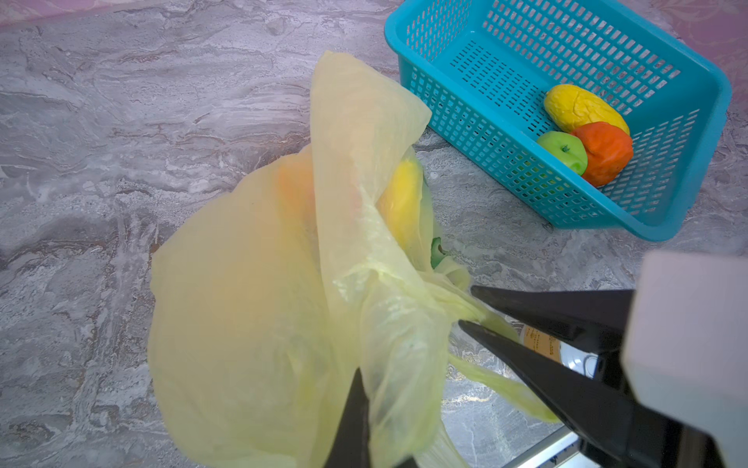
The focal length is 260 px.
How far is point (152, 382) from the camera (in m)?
0.264
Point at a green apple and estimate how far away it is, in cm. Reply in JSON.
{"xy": [562, 143], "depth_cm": 30.4}
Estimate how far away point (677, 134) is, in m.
0.315
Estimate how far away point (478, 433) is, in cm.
27.9
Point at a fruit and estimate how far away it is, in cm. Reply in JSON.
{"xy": [575, 108], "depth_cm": 36.3}
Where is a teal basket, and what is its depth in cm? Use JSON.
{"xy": [484, 54], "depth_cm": 42.8}
